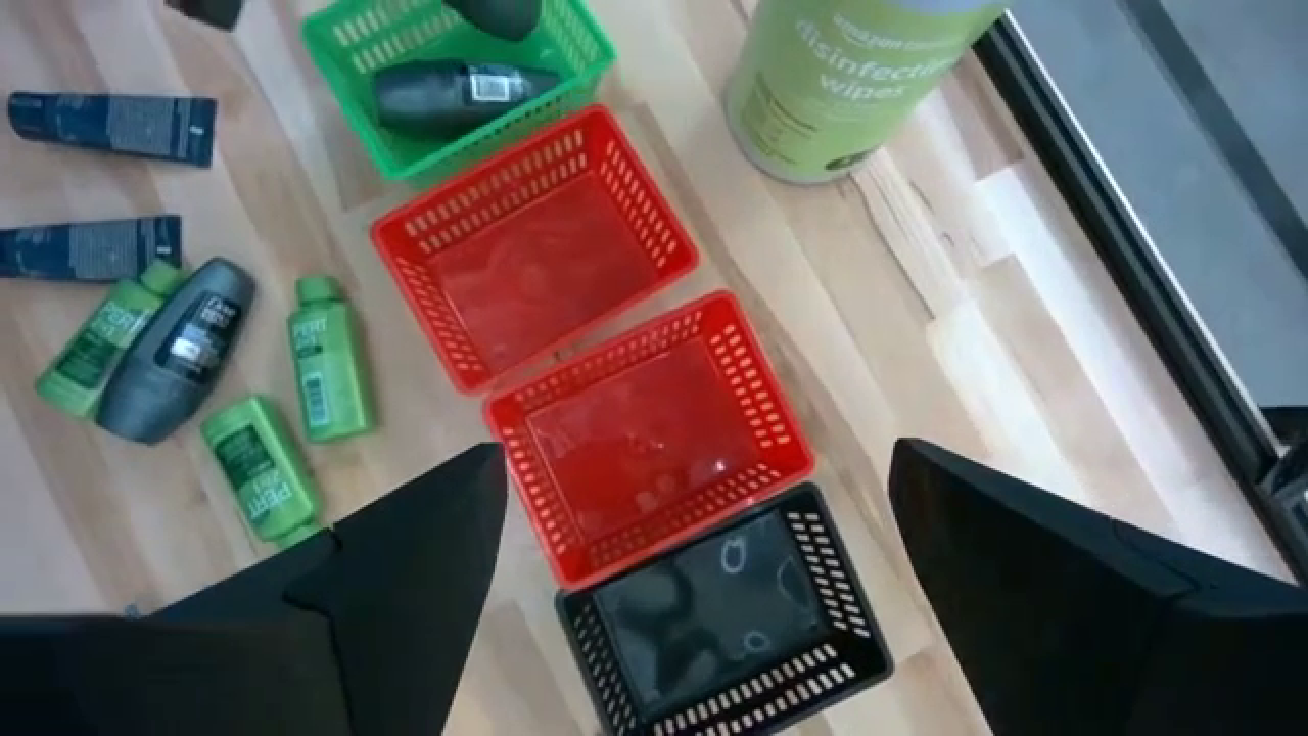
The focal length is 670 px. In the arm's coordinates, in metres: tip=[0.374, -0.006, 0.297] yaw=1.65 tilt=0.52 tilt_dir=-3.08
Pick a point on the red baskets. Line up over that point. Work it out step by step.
Red baskets: at (655, 442)
Where the gripper would land: (662, 477)
Error right in the picture ≈ -0.005 m
Error up in the picture ≈ 0.021 m
Picture right, in the arm's axes = (cos(yaw), sin(yaw)) = (cos(1.65), sin(1.65)) = (-0.079, 0.997)
Picture up, in the arm's axes = (-sin(yaw), cos(yaw)) = (-0.997, -0.079)
Move = error right * picture right + error up * picture up = -0.005 * (-0.079, 0.997) + 0.021 * (-0.997, -0.079) = (-0.021, -0.007) m
Goal = tip + move = (0.374, -0.006) + (-0.021, -0.007) = (0.353, -0.013) m
Distance to move = sqrt((-0.021)^2 + (-0.007)^2) = 0.022 m
Lined up before the move (within 0.02 m)? 0.022 >= 0.02, so no
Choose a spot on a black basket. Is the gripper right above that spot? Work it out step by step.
Black basket: at (728, 612)
Where the gripper would land: (662, 477)
Error right in the picture ≈ 0.040 m
Error up in the picture ≈ -0.080 m
Picture right, in the arm's axes = (cos(yaw), sin(yaw)) = (cos(1.65), sin(1.65)) = (-0.079, 0.997)
Picture up, in the arm's axes = (-sin(yaw), cos(yaw)) = (-0.997, -0.079)
Move = error right * picture right + error up * picture up = 0.040 * (-0.079, 0.997) + (-0.080) * (-0.997, -0.079) = (0.077, 0.046) m
Goal = tip + move = (0.374, -0.006) + (0.077, 0.046) = (0.451, 0.040) m
Distance to move = sqrt(0.077^2 + 0.046^2) = 0.090 m
Lined up (within 0.02 m)? 0.090 >= 0.02, so no
